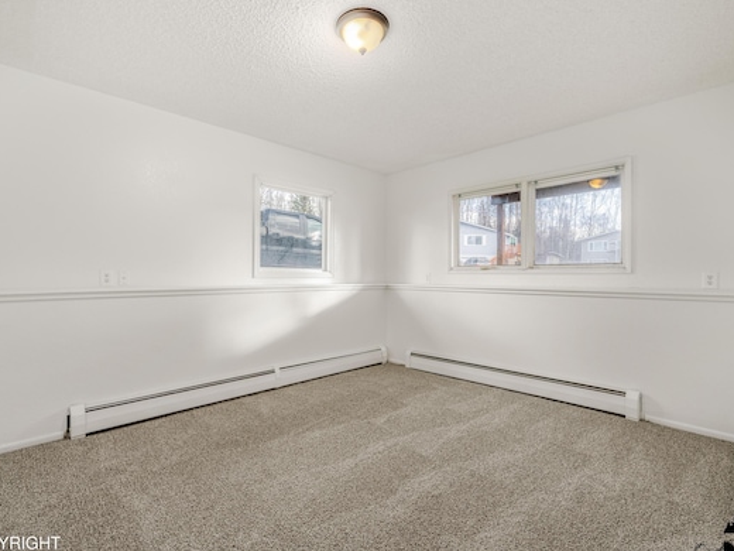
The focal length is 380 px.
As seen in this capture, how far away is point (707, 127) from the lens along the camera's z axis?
8.75 ft

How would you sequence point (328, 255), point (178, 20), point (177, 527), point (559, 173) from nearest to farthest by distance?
point (177, 527)
point (178, 20)
point (559, 173)
point (328, 255)

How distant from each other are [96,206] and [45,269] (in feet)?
1.72

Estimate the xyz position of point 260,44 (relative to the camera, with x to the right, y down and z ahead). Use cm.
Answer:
(-61, -132, 212)

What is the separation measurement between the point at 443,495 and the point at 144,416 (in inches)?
86.4

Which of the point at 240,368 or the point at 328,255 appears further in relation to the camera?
the point at 328,255

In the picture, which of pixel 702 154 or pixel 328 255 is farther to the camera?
pixel 328 255

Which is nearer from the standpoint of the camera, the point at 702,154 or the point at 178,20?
the point at 178,20

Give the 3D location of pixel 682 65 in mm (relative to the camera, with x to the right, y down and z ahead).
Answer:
(1947, -1298, 2365)

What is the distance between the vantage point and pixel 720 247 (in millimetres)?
2634

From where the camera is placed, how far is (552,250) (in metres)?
3.53

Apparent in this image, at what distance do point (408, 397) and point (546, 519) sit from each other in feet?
5.54

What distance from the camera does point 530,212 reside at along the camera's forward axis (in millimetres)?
3649

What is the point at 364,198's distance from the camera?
4.63 metres

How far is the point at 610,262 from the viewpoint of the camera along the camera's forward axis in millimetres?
3181

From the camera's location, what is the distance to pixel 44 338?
2.40m

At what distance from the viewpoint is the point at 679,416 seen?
2.75m

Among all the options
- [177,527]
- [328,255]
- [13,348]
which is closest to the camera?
[177,527]

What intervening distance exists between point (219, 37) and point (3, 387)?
2.45 meters

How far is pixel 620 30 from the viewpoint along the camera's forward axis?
6.61ft

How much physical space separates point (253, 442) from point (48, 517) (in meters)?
1.03

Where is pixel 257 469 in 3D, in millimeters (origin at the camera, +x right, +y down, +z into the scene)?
(-605, 1067, 2084)

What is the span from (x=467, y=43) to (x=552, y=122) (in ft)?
4.90
